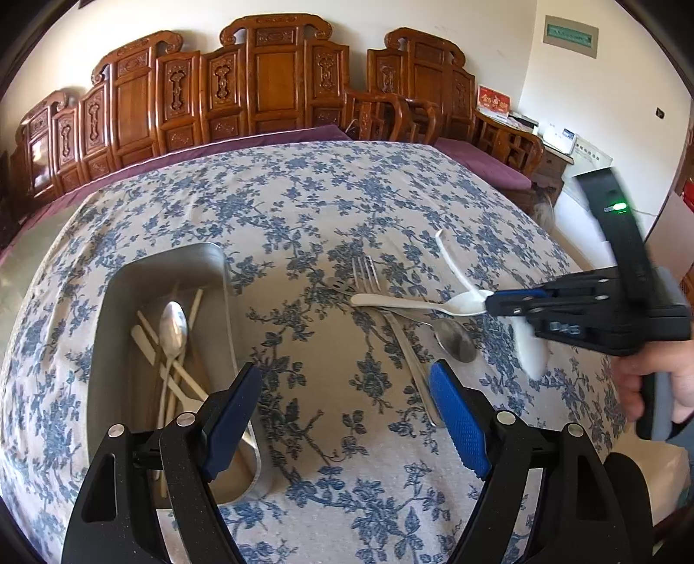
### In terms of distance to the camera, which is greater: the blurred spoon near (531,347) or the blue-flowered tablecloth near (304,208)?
My answer is the blue-flowered tablecloth.

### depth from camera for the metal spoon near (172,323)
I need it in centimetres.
That's 18.0 centimetres.

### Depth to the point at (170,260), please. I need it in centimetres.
20.9 centimetres from the camera.

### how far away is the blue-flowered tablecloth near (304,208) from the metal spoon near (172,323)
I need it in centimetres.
Estimated: 24.0 centimetres.

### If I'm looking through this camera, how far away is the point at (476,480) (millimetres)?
Close to 147 millimetres.

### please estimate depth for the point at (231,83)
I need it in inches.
Maybe 32.7 inches.

